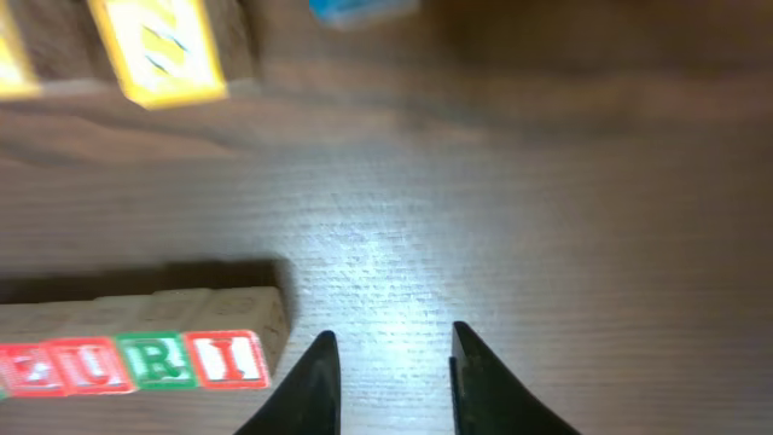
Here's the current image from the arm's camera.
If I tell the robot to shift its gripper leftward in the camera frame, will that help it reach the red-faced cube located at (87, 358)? yes
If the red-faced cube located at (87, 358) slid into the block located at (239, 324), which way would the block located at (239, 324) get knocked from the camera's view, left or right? right
